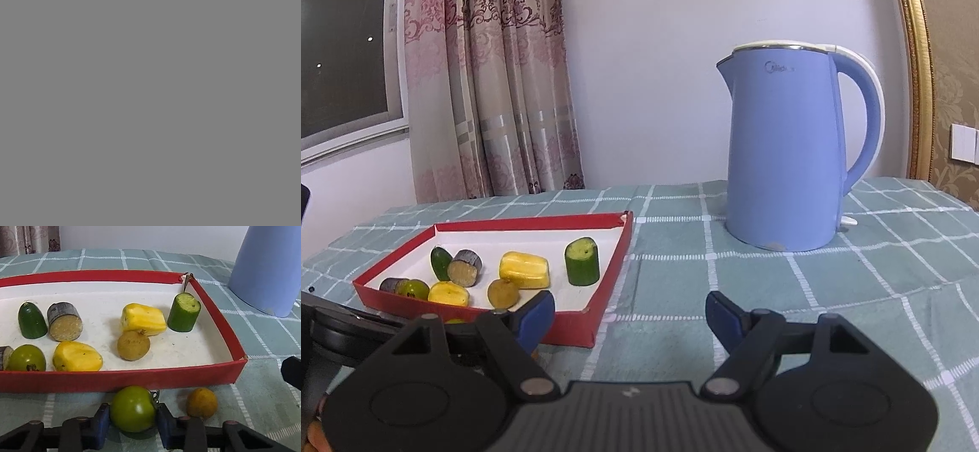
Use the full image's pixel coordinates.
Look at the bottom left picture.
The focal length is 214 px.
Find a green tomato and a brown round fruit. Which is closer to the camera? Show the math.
Green tomato: at (132, 409), depth ≈ 13.0 cm
Brown round fruit: at (134, 345), depth ≈ 19.8 cm
Depths: 13.0 < 19.8
Closer to the camera: green tomato
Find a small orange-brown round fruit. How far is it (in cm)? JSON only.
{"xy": [201, 403], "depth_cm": 16.3}
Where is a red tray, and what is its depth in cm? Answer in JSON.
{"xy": [89, 380], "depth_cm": 16.2}
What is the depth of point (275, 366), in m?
0.234
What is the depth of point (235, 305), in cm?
33.4
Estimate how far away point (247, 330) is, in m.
0.283
